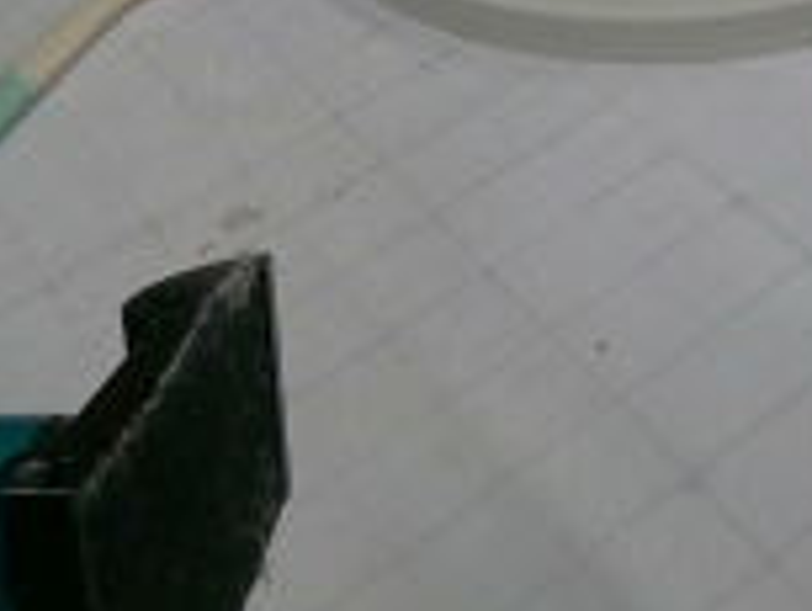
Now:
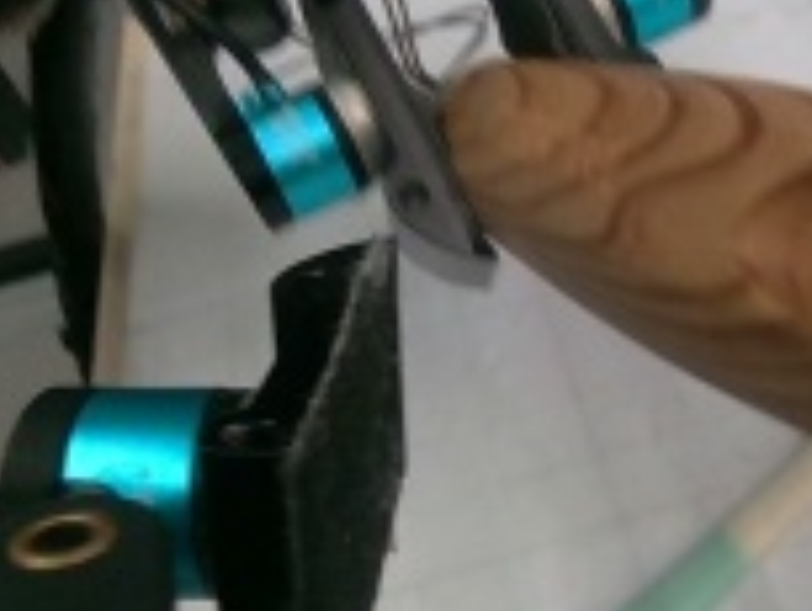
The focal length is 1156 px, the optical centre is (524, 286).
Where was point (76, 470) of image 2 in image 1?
on the gripper
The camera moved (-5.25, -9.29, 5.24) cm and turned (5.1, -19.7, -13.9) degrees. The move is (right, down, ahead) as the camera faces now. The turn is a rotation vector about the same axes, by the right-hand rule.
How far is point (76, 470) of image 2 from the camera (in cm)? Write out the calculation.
Same point in image 1: it moves with the camera, so can't triangulate
Depth by eye ≈ 8.1 cm
